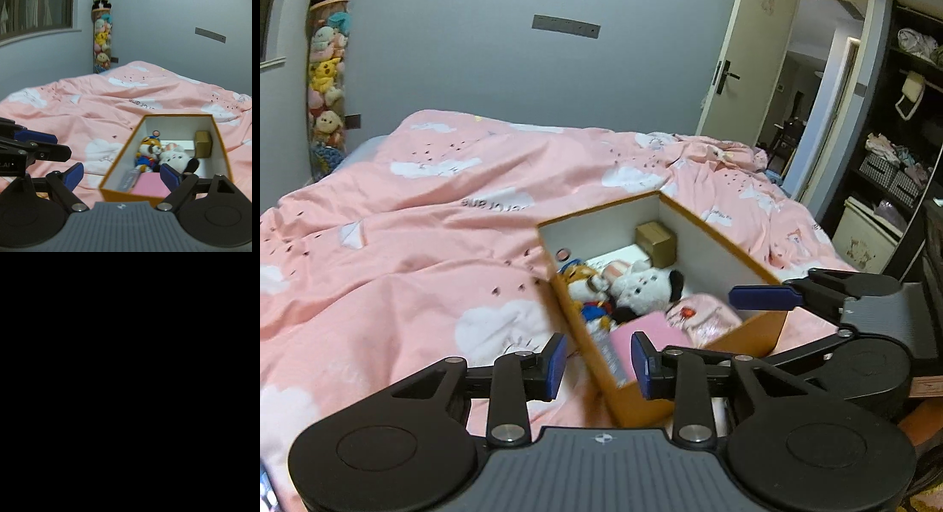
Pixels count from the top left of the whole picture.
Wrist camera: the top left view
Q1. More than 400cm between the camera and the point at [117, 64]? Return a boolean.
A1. False

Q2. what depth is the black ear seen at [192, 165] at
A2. 30.5cm.

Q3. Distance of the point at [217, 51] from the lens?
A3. 143.1cm.

